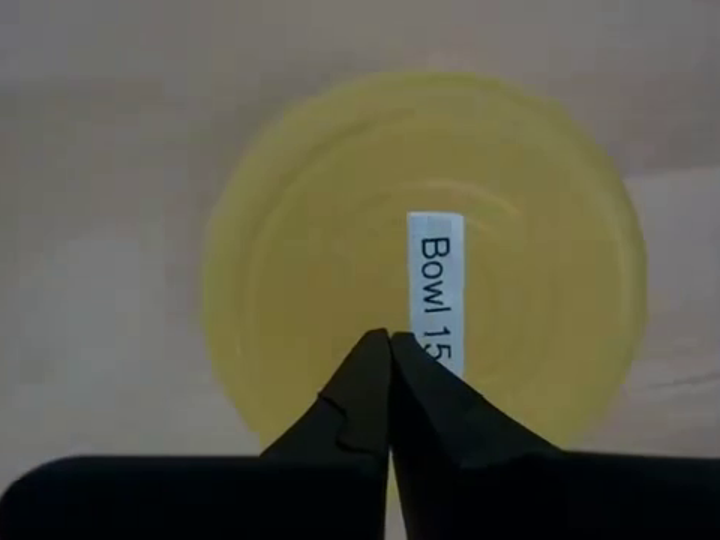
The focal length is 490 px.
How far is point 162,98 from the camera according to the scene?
0.128 meters

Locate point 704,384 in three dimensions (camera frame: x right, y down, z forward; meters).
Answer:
(0.113, 0.038, 0.165)

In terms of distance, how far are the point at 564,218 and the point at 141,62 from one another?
4.88 inches

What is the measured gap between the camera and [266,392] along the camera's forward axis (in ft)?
0.481

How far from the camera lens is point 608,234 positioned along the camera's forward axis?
146mm

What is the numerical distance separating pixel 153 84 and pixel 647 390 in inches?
6.97

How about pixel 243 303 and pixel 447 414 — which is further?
pixel 243 303

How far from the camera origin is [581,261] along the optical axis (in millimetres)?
146

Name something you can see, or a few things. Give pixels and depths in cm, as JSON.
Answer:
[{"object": "small yellow bowl", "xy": [303, 270], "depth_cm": 13.9}]

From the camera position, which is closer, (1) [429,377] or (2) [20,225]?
(1) [429,377]

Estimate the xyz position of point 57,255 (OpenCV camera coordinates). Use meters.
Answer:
(-0.086, -0.004, 0.133)

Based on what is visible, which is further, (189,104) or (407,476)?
(189,104)

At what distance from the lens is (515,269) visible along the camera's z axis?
0.143 meters

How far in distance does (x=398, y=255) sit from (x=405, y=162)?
2.6cm

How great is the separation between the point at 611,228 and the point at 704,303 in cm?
4.4

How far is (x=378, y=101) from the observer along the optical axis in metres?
0.132

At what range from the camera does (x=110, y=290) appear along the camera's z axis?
13.7 cm

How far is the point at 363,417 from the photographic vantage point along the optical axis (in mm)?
68
